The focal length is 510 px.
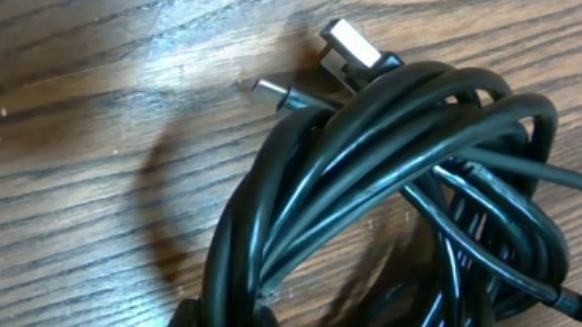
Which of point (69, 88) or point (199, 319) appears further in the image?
point (69, 88)

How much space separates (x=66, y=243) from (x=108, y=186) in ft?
0.058

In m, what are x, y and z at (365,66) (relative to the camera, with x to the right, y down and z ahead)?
(0.018, -0.024, 0.129)

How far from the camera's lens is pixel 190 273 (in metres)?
0.137

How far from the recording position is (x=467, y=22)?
5.80 inches

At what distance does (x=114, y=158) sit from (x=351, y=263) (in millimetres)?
78

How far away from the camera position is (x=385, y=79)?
109 mm

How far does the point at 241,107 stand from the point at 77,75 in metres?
0.040

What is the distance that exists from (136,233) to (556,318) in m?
0.167

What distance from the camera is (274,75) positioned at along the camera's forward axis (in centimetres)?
12.9

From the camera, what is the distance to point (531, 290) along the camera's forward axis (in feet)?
0.492

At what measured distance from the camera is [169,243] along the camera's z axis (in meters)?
0.131

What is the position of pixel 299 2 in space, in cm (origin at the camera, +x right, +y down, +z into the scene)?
(0.2, -4.0, 12.5)

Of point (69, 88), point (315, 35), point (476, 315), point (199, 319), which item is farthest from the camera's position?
point (476, 315)

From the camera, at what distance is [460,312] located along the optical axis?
15.2cm

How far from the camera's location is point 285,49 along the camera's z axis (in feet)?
0.419

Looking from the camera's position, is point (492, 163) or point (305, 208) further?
point (492, 163)

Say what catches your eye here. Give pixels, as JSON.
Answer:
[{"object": "cables", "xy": [362, 165]}]
